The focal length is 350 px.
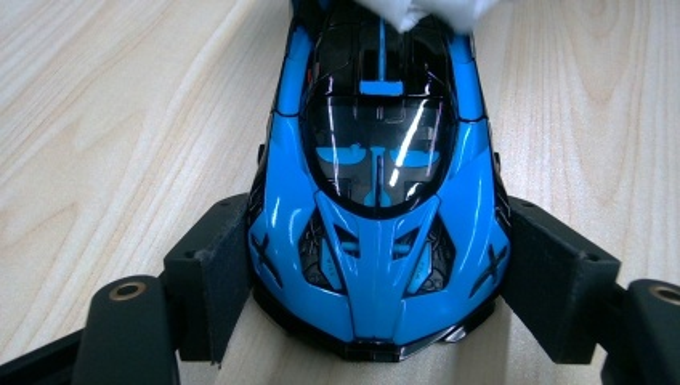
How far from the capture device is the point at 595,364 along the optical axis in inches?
3.18

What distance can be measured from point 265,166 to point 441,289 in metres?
0.052

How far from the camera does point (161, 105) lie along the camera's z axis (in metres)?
0.135

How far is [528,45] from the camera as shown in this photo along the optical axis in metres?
0.146

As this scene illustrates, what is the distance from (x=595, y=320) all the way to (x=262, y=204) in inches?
2.78

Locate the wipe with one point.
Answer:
(425, 12)

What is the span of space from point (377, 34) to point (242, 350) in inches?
3.68

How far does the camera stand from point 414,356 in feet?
0.309

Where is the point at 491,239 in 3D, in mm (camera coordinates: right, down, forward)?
(33, 10, 77)

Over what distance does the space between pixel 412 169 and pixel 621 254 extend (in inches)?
3.01

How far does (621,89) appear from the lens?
134 mm

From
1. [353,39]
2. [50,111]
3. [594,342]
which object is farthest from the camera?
[50,111]

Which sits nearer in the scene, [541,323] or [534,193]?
[541,323]

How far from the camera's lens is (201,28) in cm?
15.5

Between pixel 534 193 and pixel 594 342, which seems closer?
pixel 594 342

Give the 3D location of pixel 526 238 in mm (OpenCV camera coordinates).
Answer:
(41, 10, 75)

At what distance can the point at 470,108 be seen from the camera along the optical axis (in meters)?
0.092

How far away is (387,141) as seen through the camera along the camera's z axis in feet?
0.276
